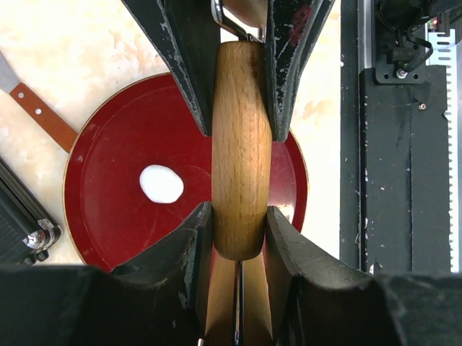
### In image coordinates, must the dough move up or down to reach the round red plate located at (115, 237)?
down

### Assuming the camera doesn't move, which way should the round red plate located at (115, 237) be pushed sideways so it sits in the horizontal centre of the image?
right

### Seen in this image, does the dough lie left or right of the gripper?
left

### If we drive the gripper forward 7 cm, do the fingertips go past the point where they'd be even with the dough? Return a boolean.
false

